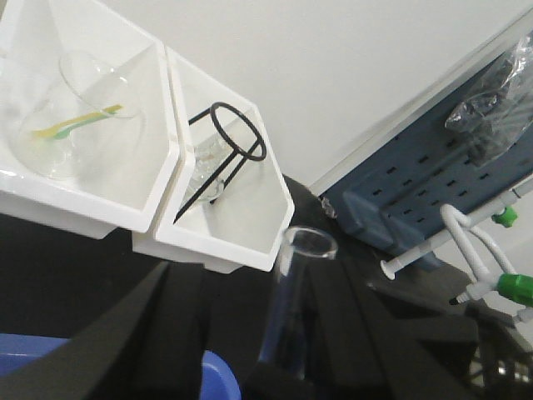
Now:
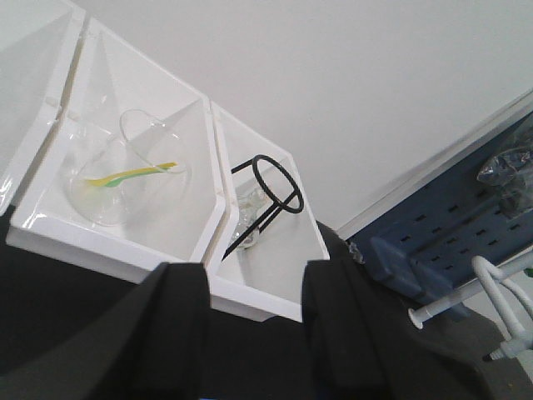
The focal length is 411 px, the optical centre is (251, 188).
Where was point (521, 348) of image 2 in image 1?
[486, 290]
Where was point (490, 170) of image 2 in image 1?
[458, 116]
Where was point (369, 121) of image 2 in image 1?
[337, 70]
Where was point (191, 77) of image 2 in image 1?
[146, 24]
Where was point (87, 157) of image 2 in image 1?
[31, 108]
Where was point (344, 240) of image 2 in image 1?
[317, 196]
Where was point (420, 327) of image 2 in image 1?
[392, 278]
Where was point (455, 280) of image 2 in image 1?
[427, 233]
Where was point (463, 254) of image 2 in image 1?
[434, 206]
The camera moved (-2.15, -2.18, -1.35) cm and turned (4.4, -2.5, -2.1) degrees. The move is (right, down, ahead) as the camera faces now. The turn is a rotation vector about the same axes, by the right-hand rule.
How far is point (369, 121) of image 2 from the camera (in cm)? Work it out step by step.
Same point in image 1: (337, 70)
Lens distortion: small
Without the rotation = (337, 70) rotated by (-4.4, 2.5, 2.1) degrees = (358, 106)
Shift in y = 106 − 121 = -15 px
Pixels from centre = 106 − 188 = -82 px
Depth = (focal length × move down − pixels from centre × move ahead) ÷ shift = (411 × (-2.18) − (-82) × (-1.35)) ÷ (-15) = (-895.98 − 110.7) ÷ (-15) = -1006.68 ÷ (-15) = 67.1 cm
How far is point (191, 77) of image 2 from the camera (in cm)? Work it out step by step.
Same point in image 1: (146, 24)
Lens distortion: small
Without the rotation = (146, 24) rotated by (-4.4, 2.5, 2.1) degrees = (173, 58)
Shift in y = 58 − 77 = -19 px
Pixels from centre = 58 − 188 = -130 px
Depth = (focal length × move down − pixels from centre × move ahead) ÷ shift = (411 × (-2.18) − (-130) × (-1.35)) ÷ (-19) = (-895.98 − 175.5) ÷ (-19) = -1071.48 ÷ (-19) = 56.4 cm
